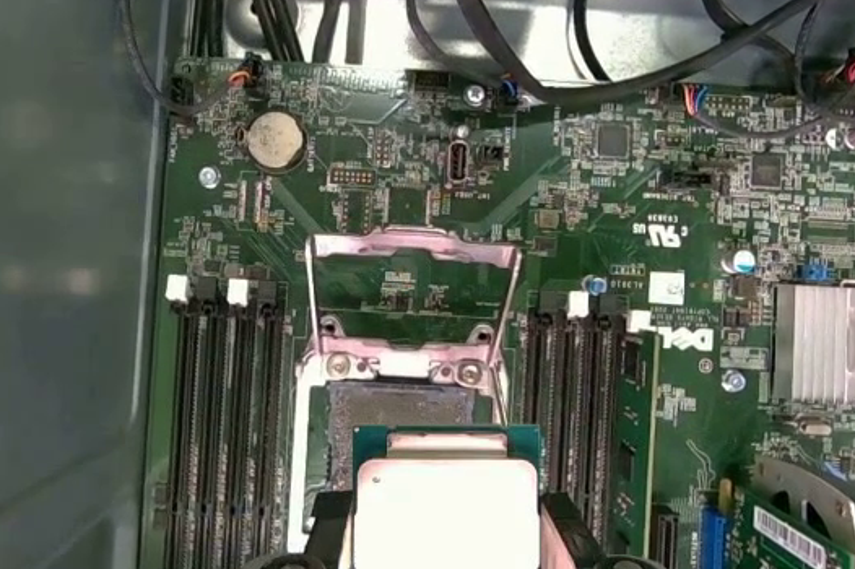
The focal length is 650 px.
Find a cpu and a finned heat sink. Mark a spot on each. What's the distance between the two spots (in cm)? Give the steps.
Cpu: at (434, 525), depth: about 14.6 cm
Finned heat sink: at (842, 342), depth: about 22.4 cm
Difference across the image: about 14.9 cm
Depth difference = 22.4 - 14.6 = 7.8 cm
Straight-line distance = sqrt(difference across the image^2 + depth difference^2) = sqrt(14.9^2 + 7.8^2) = 16.8 cm
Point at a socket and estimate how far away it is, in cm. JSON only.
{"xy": [390, 412], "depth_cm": 22.6}
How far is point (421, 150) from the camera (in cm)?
23.5
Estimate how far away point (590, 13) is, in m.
0.252
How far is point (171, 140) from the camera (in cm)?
23.4
